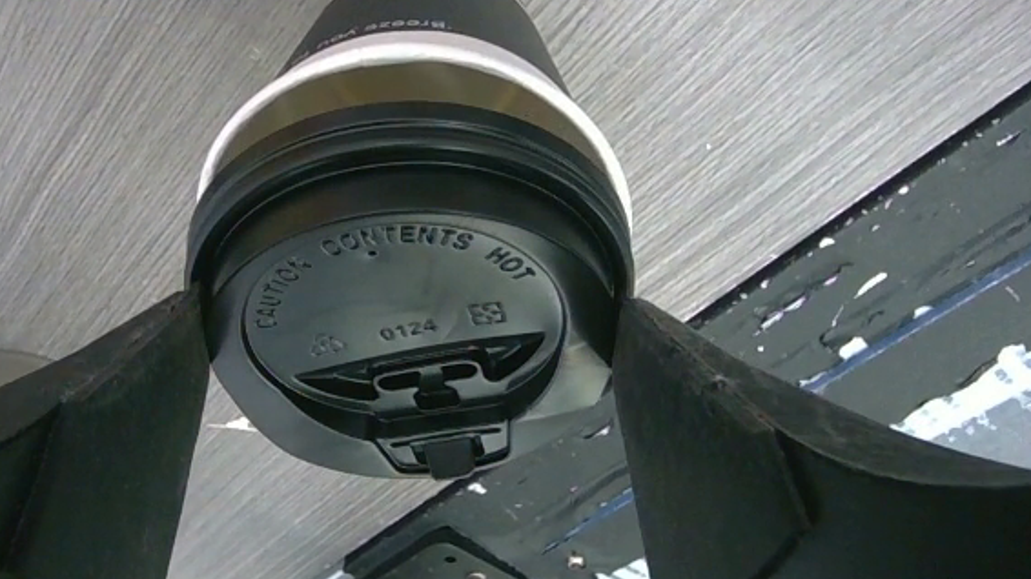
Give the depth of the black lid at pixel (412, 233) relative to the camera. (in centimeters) Approximately 12.7 cm.
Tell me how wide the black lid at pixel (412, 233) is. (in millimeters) The black lid at pixel (412, 233): about 76 mm.
